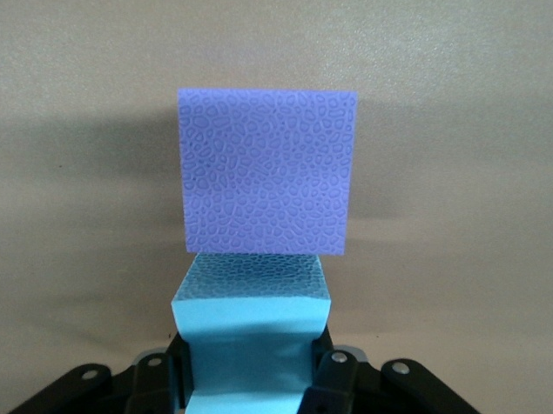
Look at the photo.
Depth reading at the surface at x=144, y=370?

around 0.11 meters

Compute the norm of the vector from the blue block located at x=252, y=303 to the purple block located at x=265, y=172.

around 0.05 meters

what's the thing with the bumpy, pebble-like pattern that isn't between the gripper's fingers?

it's a purple block with a textured face.

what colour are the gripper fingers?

black

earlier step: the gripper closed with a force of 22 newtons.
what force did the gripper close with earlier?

it closed with a force of 22 newtons.

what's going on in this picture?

a black gripper is holding a light blue block up close to a purple textured block on a plain beige-grey surface.

